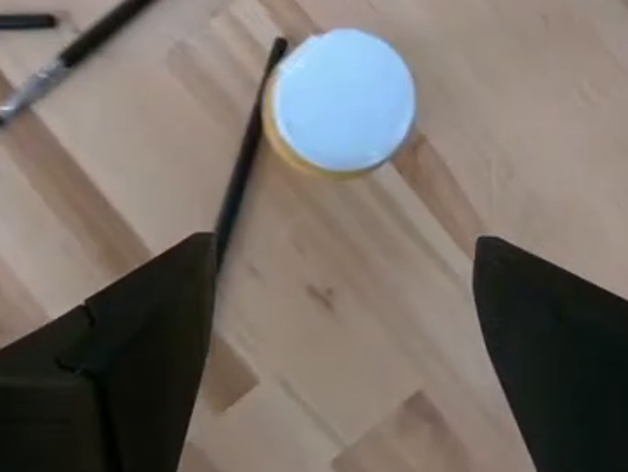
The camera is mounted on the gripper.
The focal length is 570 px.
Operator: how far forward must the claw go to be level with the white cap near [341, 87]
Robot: Something like 9 mm.
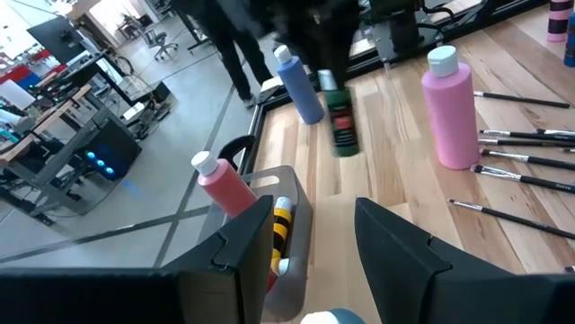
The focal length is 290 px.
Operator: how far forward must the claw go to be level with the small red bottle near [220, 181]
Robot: Something like 264 mm.
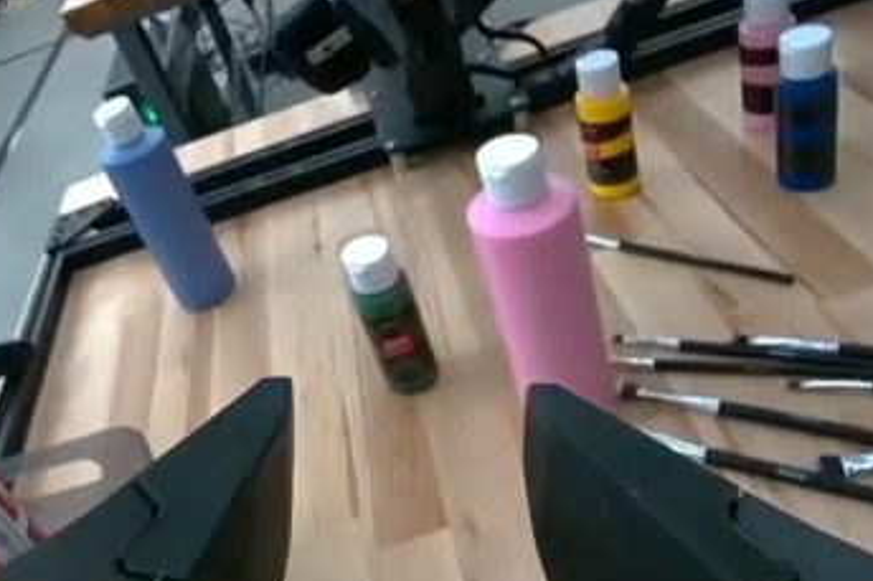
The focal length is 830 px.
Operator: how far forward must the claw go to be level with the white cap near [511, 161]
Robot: Something like 252 mm.
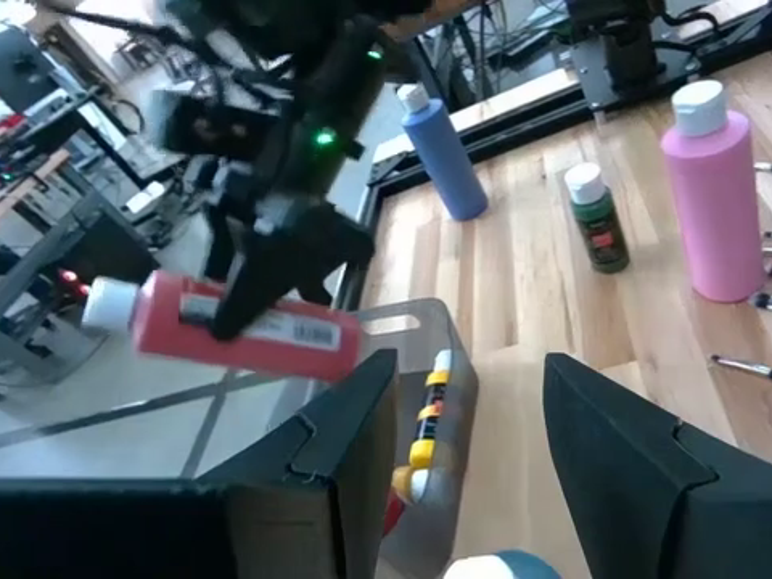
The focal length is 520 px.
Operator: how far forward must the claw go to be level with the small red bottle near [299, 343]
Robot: Something like 208 mm.
